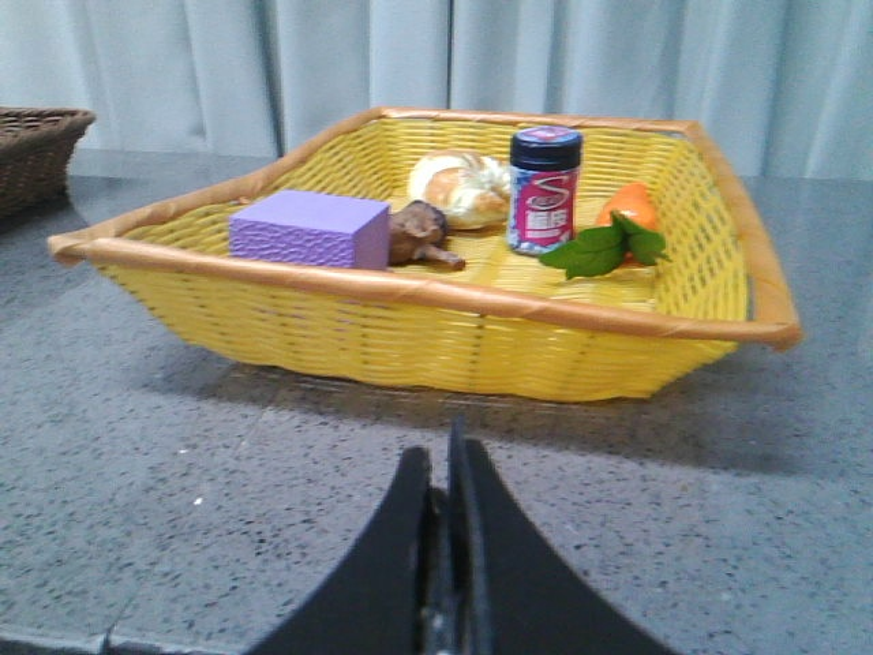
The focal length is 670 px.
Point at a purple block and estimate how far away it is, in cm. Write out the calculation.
Location: (292, 225)
Edges: (229, 221), (387, 234)
Size in the image = √((387 − 229)² + (234 − 221)²) = 159 px
Physical size ≈ 7.8 cm
Distance from the camera = focal length × physical size ÷ size in the image = 670 × 7.8 ÷ 159 = 32.9 cm
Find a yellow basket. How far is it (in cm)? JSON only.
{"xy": [498, 326], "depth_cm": 24.5}
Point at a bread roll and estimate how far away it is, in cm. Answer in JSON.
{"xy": [465, 183], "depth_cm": 48.3}
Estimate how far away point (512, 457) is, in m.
0.269
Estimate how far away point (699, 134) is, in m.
0.500
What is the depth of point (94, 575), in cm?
21.4
